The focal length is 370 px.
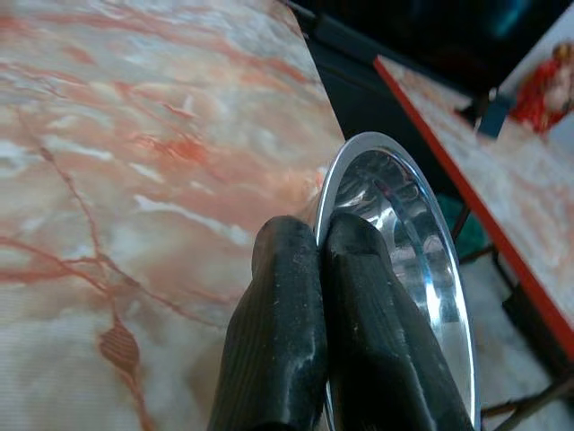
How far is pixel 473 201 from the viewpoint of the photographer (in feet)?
1.572

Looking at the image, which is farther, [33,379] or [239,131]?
[239,131]

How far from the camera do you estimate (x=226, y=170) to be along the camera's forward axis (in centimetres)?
27.3

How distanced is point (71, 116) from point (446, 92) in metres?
0.830

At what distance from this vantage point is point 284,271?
0.221 ft

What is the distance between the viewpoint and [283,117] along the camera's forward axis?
0.380 meters

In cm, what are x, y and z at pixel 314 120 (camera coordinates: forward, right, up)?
(40.6, 2.7, 10.6)

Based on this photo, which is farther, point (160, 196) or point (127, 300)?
point (160, 196)

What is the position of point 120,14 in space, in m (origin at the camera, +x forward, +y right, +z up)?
(0.378, -0.176, 0.210)

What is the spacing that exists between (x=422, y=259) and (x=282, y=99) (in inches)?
10.80

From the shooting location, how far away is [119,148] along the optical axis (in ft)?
0.782

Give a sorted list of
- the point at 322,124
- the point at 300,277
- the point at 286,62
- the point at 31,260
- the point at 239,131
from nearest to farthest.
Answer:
the point at 300,277
the point at 31,260
the point at 239,131
the point at 322,124
the point at 286,62

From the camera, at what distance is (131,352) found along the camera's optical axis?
153 millimetres

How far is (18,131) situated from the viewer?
0.210m

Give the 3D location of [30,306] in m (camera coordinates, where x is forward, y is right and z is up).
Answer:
(0.148, -0.106, -0.037)

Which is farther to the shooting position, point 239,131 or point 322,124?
point 322,124

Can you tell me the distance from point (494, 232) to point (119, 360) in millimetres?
431

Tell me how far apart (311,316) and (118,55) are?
1.118ft

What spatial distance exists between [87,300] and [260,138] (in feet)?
0.682

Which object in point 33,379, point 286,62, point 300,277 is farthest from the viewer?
point 286,62

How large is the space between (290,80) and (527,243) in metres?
0.349

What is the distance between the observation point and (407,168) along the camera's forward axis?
6.77 inches

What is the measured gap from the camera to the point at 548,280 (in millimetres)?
385
